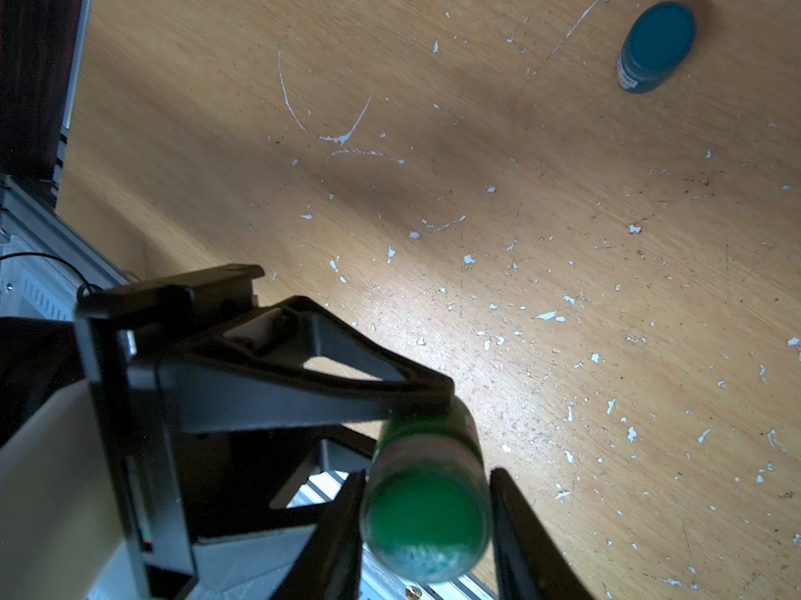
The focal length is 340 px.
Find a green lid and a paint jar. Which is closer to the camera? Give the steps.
Green lid: pixel (427, 519), depth ≈ 7.7 cm
Paint jar: pixel (658, 44), depth ≈ 18.5 cm
Compare the depths: 7.7 < 18.5
Closer: green lid
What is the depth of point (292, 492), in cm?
12.8
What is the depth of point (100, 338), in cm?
9.5
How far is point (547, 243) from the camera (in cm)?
25.1
